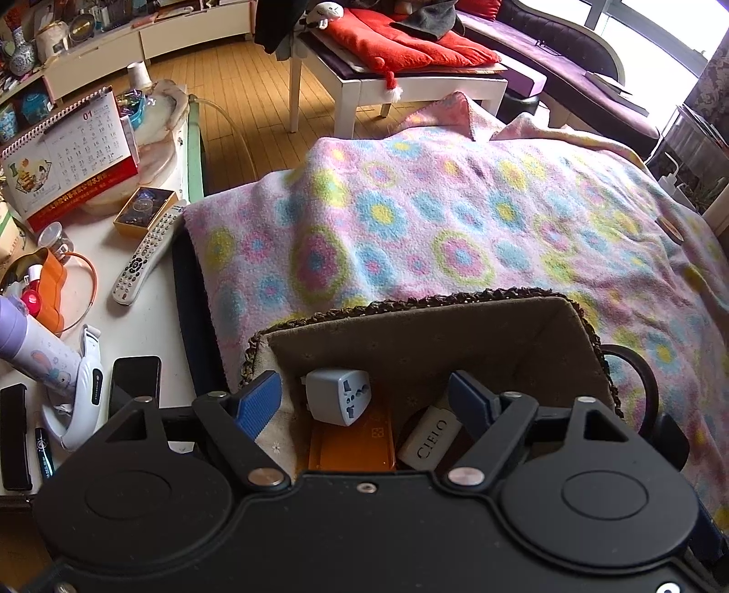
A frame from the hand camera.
- How about the white plug at (337, 394), does it exceed 0.02 meters across?
- Yep.
- Taking depth into account, what's the distance between the flowered fleece blanket at (456, 202) and the white plug at (337, 394)? Roughly is fine.
- 0.32 meters.
- Quick one: depth of the flowered fleece blanket at (456, 202)? Roughly is fine.
- 0.43 meters.
